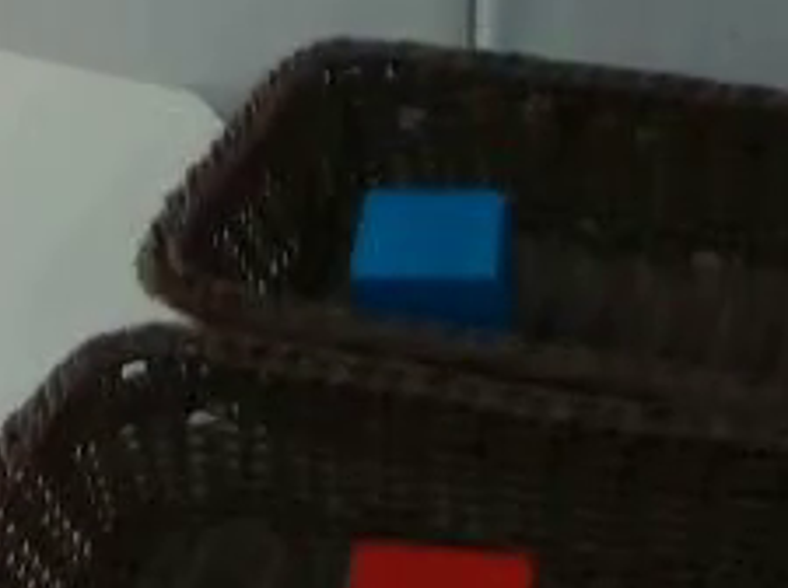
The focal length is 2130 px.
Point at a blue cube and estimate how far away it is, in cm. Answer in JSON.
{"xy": [432, 257], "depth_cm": 71.1}
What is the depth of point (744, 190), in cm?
79.5
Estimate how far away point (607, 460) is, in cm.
64.5
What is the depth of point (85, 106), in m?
0.94
